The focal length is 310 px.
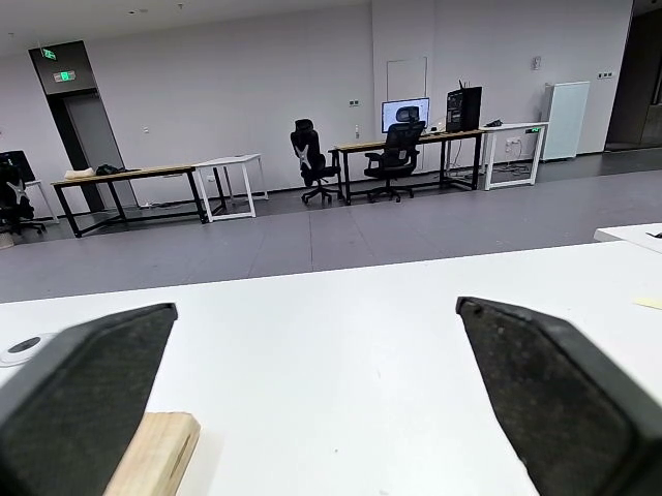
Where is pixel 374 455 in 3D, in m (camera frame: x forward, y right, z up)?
(0.192, 0.030, -0.111)

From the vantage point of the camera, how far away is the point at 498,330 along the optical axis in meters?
0.077

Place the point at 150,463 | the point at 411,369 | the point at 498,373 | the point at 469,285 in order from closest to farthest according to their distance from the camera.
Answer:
the point at 498,373, the point at 150,463, the point at 411,369, the point at 469,285

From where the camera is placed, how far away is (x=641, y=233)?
0.438 meters

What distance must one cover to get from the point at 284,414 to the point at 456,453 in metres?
0.114

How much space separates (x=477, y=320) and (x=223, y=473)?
0.180 metres

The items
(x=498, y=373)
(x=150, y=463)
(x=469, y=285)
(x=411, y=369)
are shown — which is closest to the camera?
(x=498, y=373)

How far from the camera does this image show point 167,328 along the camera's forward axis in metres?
0.092

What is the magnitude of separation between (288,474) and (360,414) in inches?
2.36

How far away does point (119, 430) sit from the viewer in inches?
2.68

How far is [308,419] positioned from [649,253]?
45.3cm

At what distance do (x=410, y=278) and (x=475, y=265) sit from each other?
8.8 centimetres

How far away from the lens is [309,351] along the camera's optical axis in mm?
285

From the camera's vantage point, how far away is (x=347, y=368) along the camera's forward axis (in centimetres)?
26.0

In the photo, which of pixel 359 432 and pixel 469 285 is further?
pixel 469 285

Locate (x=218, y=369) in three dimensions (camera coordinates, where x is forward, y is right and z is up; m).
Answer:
(0.276, -0.095, -0.085)

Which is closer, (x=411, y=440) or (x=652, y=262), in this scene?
(x=411, y=440)

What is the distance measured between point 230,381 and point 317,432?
9.1cm

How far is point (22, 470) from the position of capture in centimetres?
4.3

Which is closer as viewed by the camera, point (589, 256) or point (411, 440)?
point (411, 440)

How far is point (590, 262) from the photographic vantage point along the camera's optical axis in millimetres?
372

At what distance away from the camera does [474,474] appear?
175 mm

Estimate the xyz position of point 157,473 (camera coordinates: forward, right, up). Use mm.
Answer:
(174, -93, -111)
